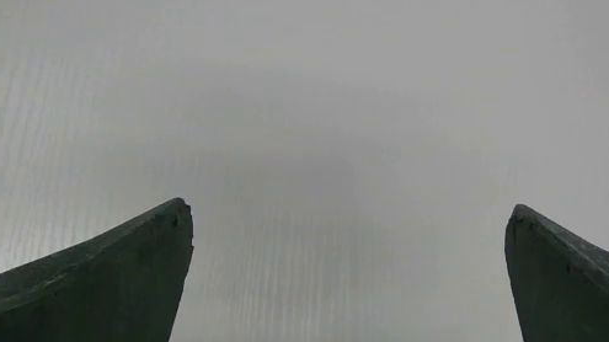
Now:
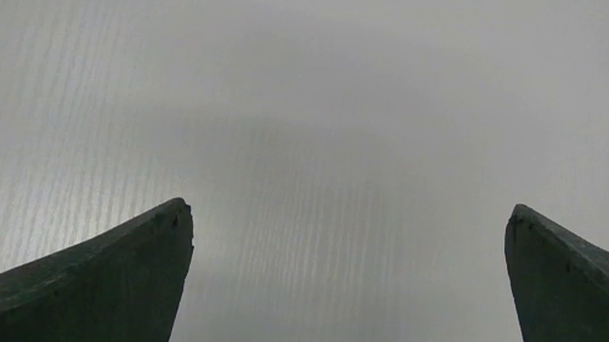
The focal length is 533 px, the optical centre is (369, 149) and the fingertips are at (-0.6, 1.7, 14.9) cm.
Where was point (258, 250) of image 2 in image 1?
[220, 272]
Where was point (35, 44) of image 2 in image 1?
out of view
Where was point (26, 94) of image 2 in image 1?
out of view
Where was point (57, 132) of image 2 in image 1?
[18, 171]
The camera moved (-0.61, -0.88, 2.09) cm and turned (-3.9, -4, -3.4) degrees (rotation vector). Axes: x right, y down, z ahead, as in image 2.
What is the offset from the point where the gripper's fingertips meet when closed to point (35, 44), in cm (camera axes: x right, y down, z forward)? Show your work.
Match in image 1: out of view, so can't triangulate
Estimated depth ≈ 25.1 cm
Right of the camera ≈ -16.0 cm
Down from the camera ≈ -5.0 cm
From the fingertips = (right, down, depth) - fingertips = (-16.0, -5.0, 25.1) - (-0.6, 1.7, 14.9) = (-15.4, -6.7, 10.2) cm
Is that point where the fingertips would close? no
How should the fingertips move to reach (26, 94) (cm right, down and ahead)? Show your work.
Match in image 1: out of view, so can't triangulate
Estimated depth ≈ 24.5 cm
Right of the camera ≈ -16.0 cm
Down from the camera ≈ -2.6 cm
From the fingertips = (right, down, depth) - fingertips = (-16.0, -2.6, 24.5) - (-0.6, 1.7, 14.9) = (-15.4, -4.3, 9.6) cm
Is that point where the fingertips would close? no
